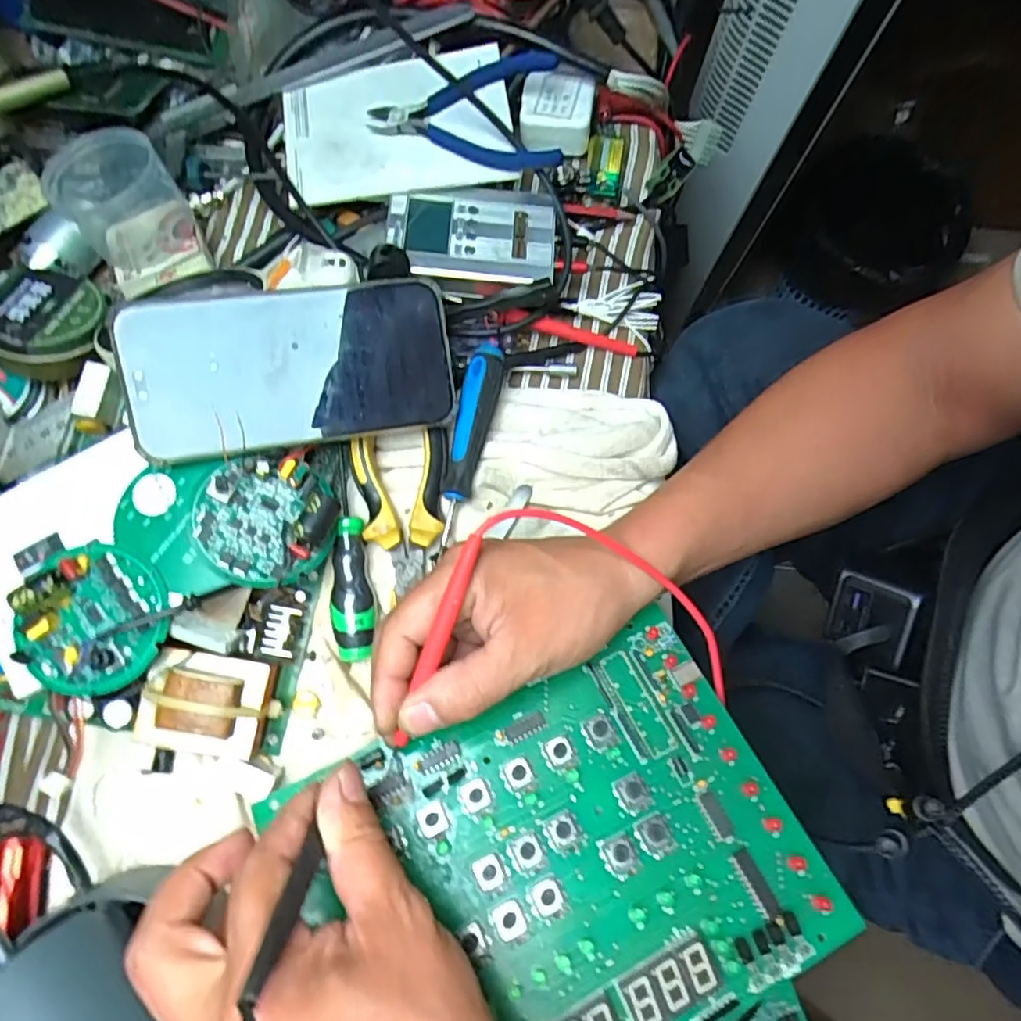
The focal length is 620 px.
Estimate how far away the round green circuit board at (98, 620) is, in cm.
29.3
